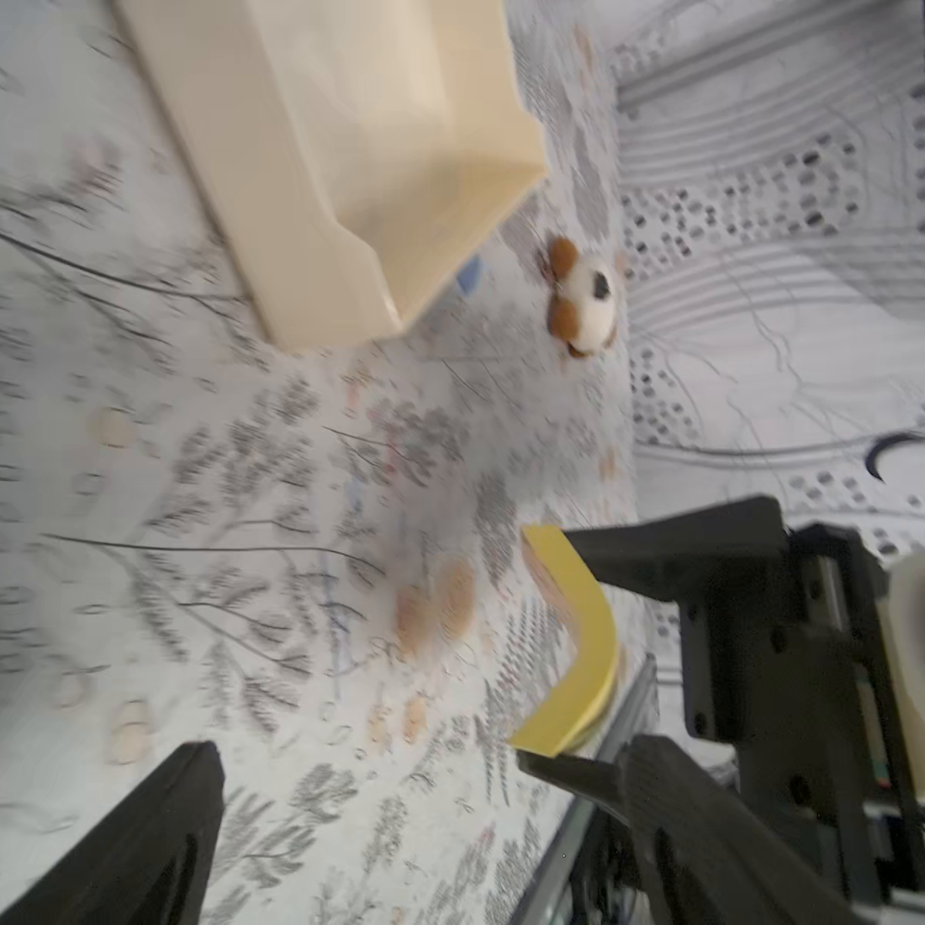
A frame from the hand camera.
the plush toy offset left or right of the jaws:
13.1 centimetres right
wrist image vertical delta from the gripper axis to the plush toy:
0.9 centimetres up
tool tip to the plush toy along axis:
34.9 centimetres
